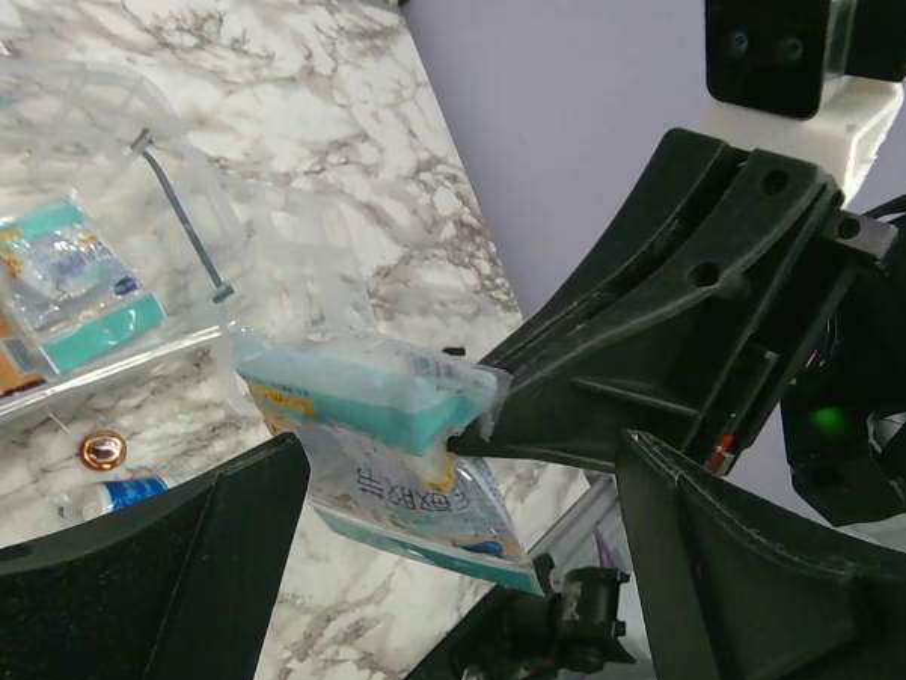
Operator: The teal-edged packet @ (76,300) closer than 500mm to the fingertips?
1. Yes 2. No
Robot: 1
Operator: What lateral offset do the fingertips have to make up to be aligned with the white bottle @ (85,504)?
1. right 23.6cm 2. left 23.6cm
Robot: 2
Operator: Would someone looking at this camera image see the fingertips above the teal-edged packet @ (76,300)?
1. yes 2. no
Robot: 2
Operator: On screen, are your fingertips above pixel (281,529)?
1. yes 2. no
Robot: 1
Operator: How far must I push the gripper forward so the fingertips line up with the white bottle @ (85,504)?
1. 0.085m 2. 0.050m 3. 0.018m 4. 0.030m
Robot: 1
